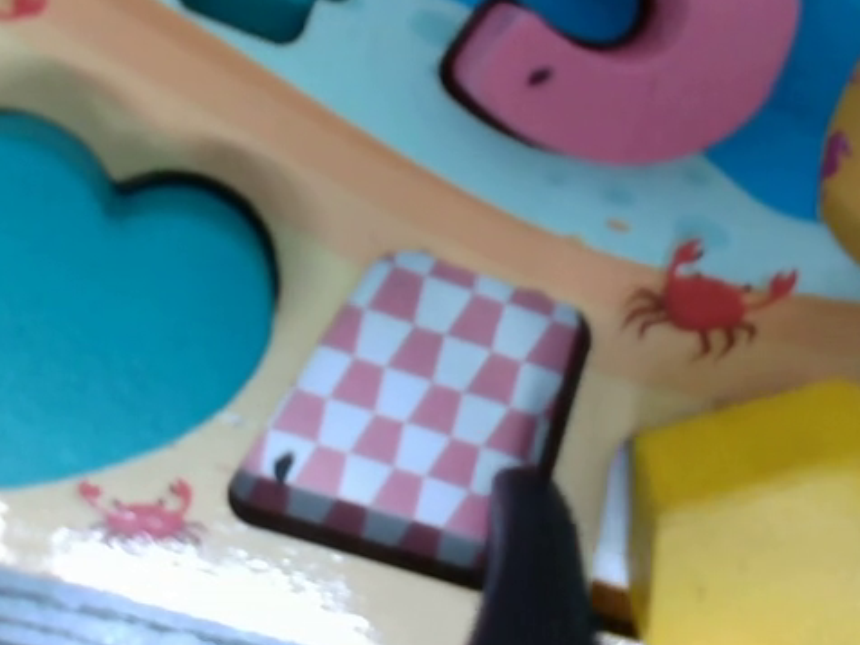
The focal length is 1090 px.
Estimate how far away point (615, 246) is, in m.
0.101
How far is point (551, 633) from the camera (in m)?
0.079
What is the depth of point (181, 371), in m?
0.094
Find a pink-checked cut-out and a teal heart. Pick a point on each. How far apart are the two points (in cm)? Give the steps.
Pink-checked cut-out: at (438, 380), depth: about 10.8 cm
Teal heart: at (76, 317), depth: about 9.2 cm
Difference in the image plane: about 3.3 cm
Depth difference = 10.8 - 9.2 = 1.6 cm
Straight-line distance = sqrt(difference in the image plane^2 + depth difference^2) = sqrt(3.3^2 + 1.6^2) = 3.7 cm
